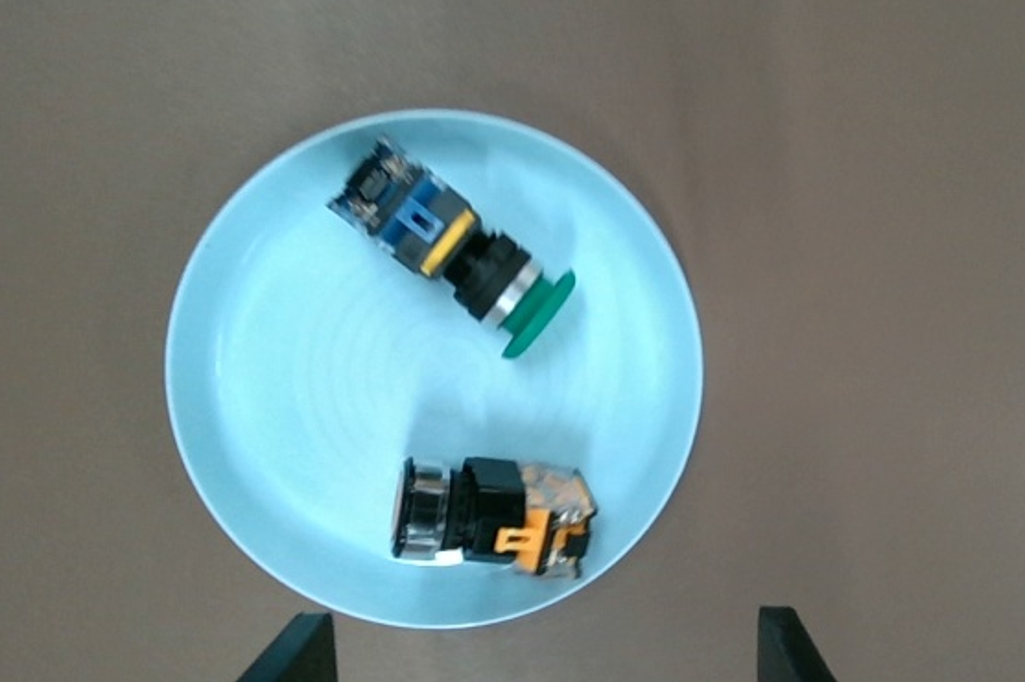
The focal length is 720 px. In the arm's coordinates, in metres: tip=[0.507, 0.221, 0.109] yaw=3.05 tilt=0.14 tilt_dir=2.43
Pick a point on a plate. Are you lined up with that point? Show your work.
Plate: at (277, 365)
Spot straight below the gripper: (537, 491)
Error right in the image ≈ -0.092 m
Error up in the image ≈ 0.044 m
Image right, in the arm's axes = (cos(yaw), sin(yaw)) = (cos(3.05), sin(3.05)) = (-0.996, 0.091)
Image up, in the arm's axes = (-sin(yaw), cos(yaw)) = (-0.091, -0.996)
Move = error right · image right + error up · image up = -0.092 · (-0.996, 0.091) + 0.044 · (-0.091, -0.996) = (0.088, -0.052) m
Goal = tip + move = (0.507, 0.221) + (0.088, -0.052) = (0.595, 0.169) m
Length of the move = √(0.088² + (-0.052)²) = 0.102 m
Lined up (within 0.02 m)? 0.102 ≥ 0.02, so no
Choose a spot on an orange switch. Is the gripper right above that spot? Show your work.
Orange switch: at (494, 518)
Spot straight below the gripper: (537, 491)
Error right in the image ≈ -0.015 m
Error up in the image ≈ -0.005 m
Image right, in the arm's axes = (cos(yaw), sin(yaw)) = (cos(3.05), sin(3.05)) = (-0.996, 0.091)
Image up, in the arm's axes = (-sin(yaw), cos(yaw)) = (-0.091, -0.996)
Move = error right · image right + error up · image up = -0.015 · (-0.996, 0.091) + (-0.005) · (-0.091, -0.996) = (0.015, 0.004) m
Goal = tip + move = (0.507, 0.221) + (0.015, 0.004) = (0.522, 0.225) m
Length of the move = √(0.015² + 0.004²) = 0.016 m
Lined up (within 0.02 m)? 0.016 < 0.02, so yes
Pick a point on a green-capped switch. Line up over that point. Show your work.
Green-capped switch: at (452, 251)
Spot straight below the gripper: (537, 491)
Error right in the image ≈ -0.025 m
Error up in the image ≈ 0.083 m
Image right, in the arm's axes = (cos(yaw), sin(yaw)) = (cos(3.05), sin(3.05)) = (-0.996, 0.091)
Image up, in the arm's axes = (-sin(yaw), cos(yaw)) = (-0.091, -0.996)
Move = error right · image right + error up · image up = -0.025 · (-0.996, 0.091) + 0.083 · (-0.091, -0.996) = (0.017, -0.085) m
Goal = tip + move = (0.507, 0.221) + (0.017, -0.085) = (0.524, 0.136) m
Length of the move = √(0.017² + (-0.085)²) = 0.087 m
Lined up before moving (within 0.02 m)? 0.087 ≥ 0.02, so no
